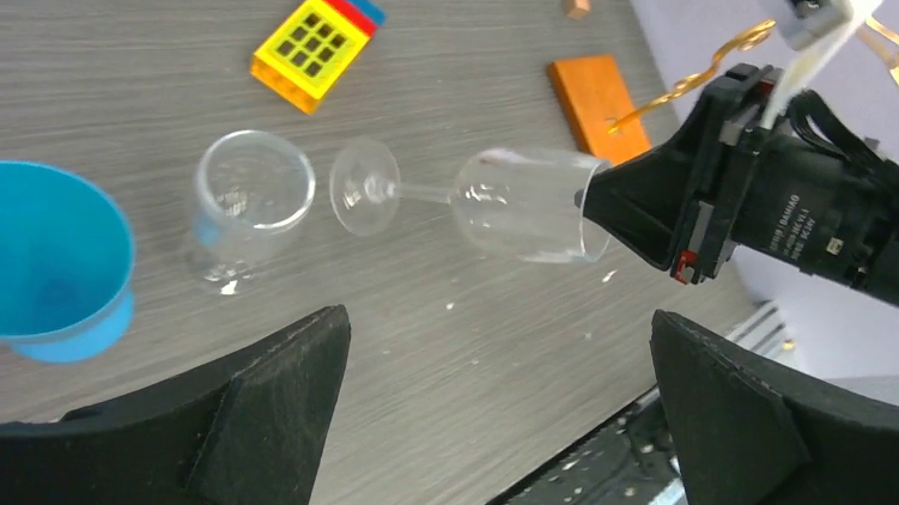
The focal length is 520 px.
> Depth reading at the blue cup in inches?
11.3 in
> Depth reading at the stem in inches?
21.1 in
> Is the tool tip left of the blue cup?
nope
> Tell me the sideways offset of the stem relative to the end effector. (Unit: inches)
left by 3.8 in
